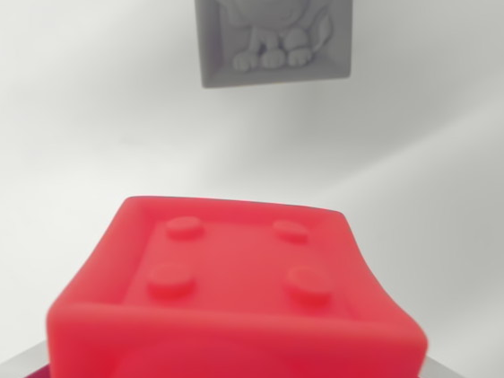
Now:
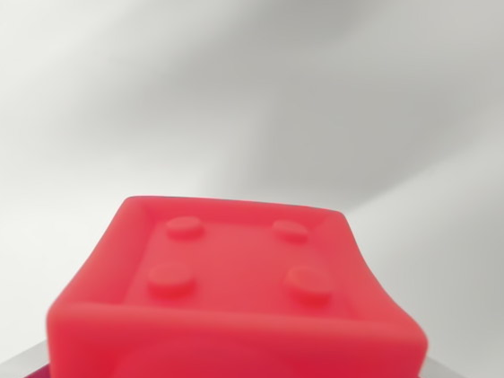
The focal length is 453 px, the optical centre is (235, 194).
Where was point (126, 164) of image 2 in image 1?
hidden
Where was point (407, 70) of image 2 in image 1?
[362, 156]
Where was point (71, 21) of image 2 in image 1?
[92, 109]
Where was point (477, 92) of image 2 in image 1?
[419, 175]
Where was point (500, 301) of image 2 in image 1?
[439, 341]
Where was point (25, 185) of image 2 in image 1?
[48, 235]
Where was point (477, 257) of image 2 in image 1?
[419, 304]
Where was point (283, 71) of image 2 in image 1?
[263, 153]
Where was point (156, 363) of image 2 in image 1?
moved
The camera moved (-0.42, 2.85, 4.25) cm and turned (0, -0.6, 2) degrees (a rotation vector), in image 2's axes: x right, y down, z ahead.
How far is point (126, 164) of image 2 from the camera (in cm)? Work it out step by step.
Same point in image 1: hidden, so can't triangulate
Depth ≈ 19.6 cm
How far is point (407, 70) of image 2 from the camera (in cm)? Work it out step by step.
Same point in image 1: (362, 156)
Lens distortion: small
With the camera's turn undone = (362, 156) rotated by (0, 0.6, -2) degrees = (366, 151)
Disparity in y = 151 − 70 = 81 px
Pixels from centre = 151 − 194 = -43 px
Depth = (focal length × move down − pixels from centre × move ahead) / disparity = (453 × 2.85 − (-43) × 4.25) / 81 = (1291.05 − (-182.75)) / 81 = 1473.8 / 81 = 18.2 cm
